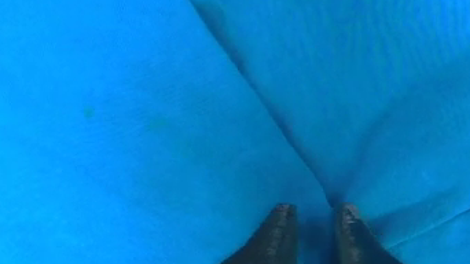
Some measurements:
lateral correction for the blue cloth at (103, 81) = Left.
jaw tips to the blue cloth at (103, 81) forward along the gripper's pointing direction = 2.7cm.
